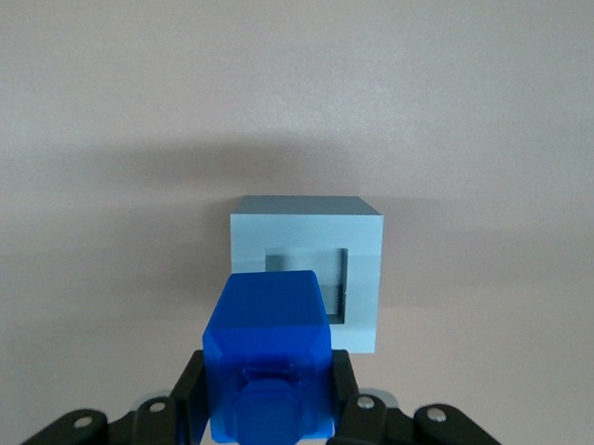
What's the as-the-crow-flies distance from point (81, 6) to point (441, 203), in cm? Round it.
30 cm

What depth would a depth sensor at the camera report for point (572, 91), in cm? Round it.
29 cm

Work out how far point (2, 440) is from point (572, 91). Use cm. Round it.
56 cm

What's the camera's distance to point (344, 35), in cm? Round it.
28 cm

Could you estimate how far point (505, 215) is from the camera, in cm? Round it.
31 cm

